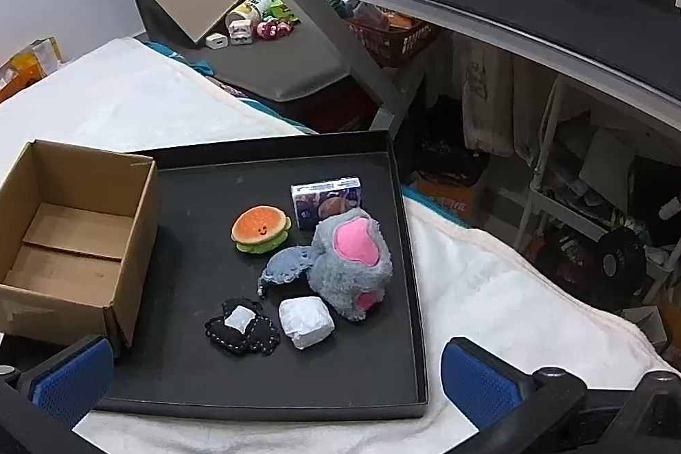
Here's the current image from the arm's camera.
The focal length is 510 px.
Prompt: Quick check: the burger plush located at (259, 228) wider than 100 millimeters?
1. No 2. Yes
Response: 1

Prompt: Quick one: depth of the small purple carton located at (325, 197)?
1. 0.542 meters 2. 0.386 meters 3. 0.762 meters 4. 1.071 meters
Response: 1

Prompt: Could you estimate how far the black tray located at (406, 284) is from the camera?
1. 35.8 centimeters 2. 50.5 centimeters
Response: 2

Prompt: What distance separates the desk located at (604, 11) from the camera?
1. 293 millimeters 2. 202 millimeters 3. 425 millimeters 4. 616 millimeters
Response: 3

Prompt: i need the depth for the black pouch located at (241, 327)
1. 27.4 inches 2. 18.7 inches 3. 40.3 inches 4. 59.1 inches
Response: 2

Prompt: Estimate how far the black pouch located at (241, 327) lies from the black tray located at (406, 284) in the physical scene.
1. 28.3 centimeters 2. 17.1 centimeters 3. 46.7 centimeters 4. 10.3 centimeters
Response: 2

